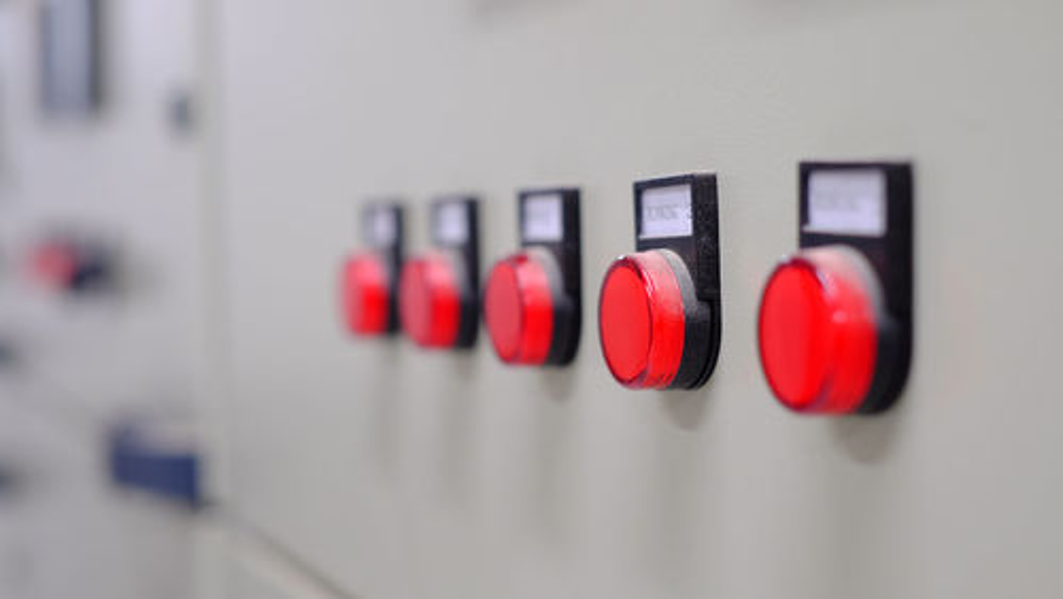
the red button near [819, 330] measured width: 1 inch
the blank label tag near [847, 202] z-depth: 13 inches
